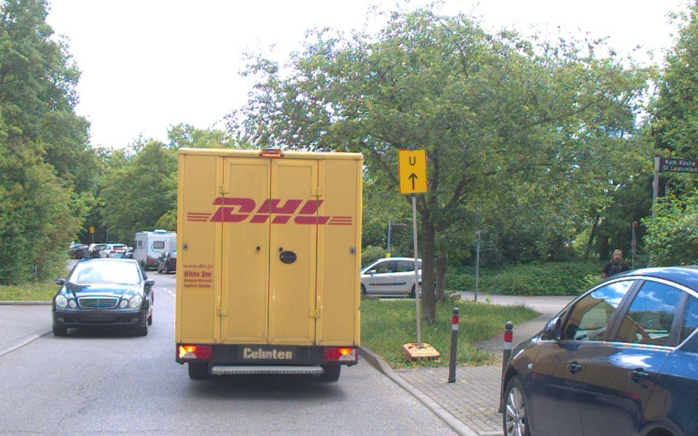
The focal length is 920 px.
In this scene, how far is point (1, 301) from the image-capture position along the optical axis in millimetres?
24835

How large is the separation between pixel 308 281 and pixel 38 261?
82.8 ft

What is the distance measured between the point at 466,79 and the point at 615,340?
515 inches

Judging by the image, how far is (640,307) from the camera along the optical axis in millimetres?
5427

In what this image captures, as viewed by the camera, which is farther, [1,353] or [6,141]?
[6,141]

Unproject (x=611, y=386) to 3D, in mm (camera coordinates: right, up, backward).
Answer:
(1476, -907, -5198)

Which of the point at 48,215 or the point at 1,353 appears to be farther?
the point at 48,215

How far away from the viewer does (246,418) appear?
8.65 metres

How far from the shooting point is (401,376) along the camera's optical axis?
12.0 metres

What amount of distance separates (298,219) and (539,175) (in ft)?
35.6

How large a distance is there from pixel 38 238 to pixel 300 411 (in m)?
23.4

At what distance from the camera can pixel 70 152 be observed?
123 feet

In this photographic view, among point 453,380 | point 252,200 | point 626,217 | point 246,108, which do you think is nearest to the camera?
point 252,200

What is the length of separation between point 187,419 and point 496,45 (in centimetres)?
1047

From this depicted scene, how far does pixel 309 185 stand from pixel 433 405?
2.63m

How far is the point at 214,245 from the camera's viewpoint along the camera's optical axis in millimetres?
10043

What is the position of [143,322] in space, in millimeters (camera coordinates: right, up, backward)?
(-3993, -1929, -17642)

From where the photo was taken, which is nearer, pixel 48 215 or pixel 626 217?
pixel 48 215

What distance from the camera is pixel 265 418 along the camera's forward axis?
866cm

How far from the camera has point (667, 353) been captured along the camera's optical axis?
15.8ft

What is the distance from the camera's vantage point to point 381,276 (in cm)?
3565

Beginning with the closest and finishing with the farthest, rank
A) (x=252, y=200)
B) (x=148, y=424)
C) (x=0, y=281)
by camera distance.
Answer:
(x=148, y=424)
(x=252, y=200)
(x=0, y=281)

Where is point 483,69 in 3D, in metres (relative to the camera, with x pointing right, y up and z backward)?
(2.54, 2.69, -17.69)
